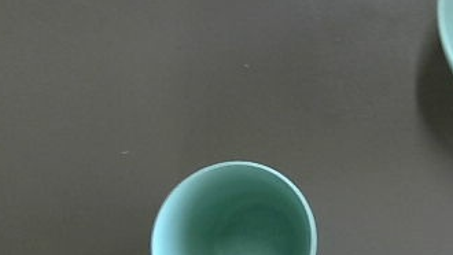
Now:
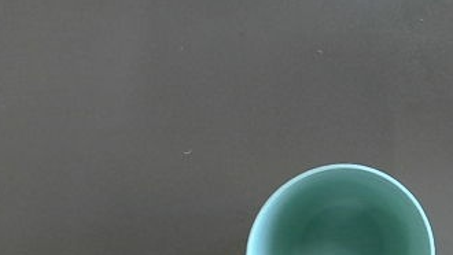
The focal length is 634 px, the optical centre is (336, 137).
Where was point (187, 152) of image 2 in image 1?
[124, 153]
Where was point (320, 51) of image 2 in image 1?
[247, 65]
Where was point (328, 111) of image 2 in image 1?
[252, 119]
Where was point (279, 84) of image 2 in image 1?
[209, 94]
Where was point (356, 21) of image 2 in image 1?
[280, 39]
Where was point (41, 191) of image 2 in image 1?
out of view
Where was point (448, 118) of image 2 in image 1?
[358, 128]
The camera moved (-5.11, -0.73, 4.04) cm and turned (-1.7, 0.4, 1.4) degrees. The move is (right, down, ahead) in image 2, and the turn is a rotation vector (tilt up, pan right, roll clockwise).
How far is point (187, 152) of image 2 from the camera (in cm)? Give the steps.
Match in image 1: (124, 153)
Lens distortion: small
Corrected for the turn = (124, 153) rotated by (1.7, -0.4, -1.4) degrees = (119, 139)
Parallax in x = 119 − 187 = -68 px
Pixels from centre = 119 − 336 = -217 px
Depth = (focal length × move right − pixels from centre × move ahead) / parallax = (634 × (-5.11) − (-217) × 4.04) / (-68) = (-3239.74 − (-876.68)) / (-68) = -2363.06 / (-68) = 34.8 cm
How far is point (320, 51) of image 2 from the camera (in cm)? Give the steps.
Match in image 1: (247, 65)
Lens distortion: small
Corrected for the turn = (247, 65) rotated by (1.7, -0.4, -1.4) degrees = (240, 48)
Parallax in x = 240 − 320 = -80 px
Pixels from centre = 240 − 336 = -96 px
Depth = (focal length × move right − pixels from centre × move ahead) / parallax = (634 × (-5.11) − (-96) × 4.04) / (-80) = (-3239.74 − (-387.84)) / (-80) = -2851.9 / (-80) = 35.6 cm
